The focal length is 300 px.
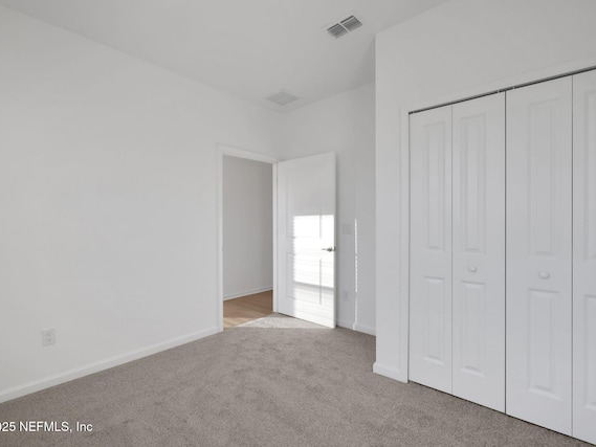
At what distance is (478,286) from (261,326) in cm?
259

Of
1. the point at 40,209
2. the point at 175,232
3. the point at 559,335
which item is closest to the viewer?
the point at 559,335

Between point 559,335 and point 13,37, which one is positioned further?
point 13,37

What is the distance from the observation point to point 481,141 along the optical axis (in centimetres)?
202

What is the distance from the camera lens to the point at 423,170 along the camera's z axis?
7.46ft

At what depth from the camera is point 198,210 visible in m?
3.46

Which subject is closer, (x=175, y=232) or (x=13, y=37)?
(x=13, y=37)

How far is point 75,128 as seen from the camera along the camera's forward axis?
261 cm

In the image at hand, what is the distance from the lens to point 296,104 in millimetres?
4021

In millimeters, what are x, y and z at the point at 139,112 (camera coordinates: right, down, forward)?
(-1538, -1085, 2996)

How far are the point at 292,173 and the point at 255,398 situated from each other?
9.05ft

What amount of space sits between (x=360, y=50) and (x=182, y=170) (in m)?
2.17

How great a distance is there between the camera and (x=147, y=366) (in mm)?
2763

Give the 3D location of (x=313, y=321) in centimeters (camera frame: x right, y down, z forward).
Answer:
(21, 128, 386)

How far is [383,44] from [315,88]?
1203 mm

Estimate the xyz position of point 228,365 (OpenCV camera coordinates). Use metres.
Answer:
(-0.62, 1.28, 2.72)

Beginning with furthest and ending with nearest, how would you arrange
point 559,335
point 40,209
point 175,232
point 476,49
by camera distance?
point 175,232 → point 40,209 → point 476,49 → point 559,335

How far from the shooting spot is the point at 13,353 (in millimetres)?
2316

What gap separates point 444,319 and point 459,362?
308 millimetres

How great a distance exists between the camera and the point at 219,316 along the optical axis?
359cm

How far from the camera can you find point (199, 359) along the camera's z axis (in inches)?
113

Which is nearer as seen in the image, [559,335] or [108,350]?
[559,335]

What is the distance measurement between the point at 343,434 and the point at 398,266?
1.24m
